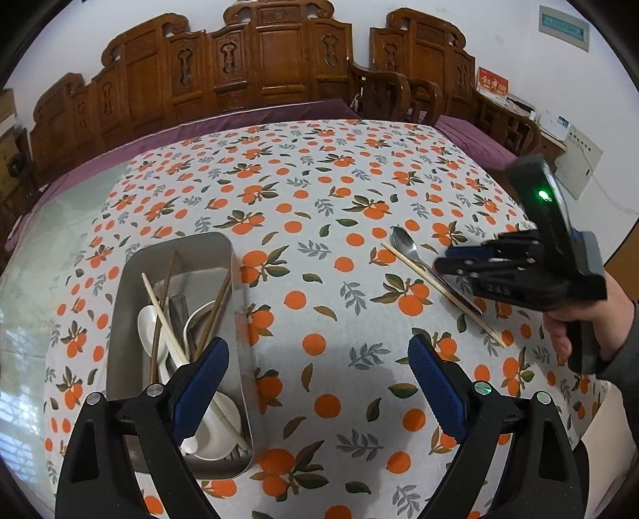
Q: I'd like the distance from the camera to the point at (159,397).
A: Around 6.5 cm.
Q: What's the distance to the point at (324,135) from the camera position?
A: About 47.7 cm.
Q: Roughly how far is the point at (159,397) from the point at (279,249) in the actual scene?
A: Roughly 22.5 cm in a straight line.
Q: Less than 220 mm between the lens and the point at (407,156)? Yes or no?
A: no
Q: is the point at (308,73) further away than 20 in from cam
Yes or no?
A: yes
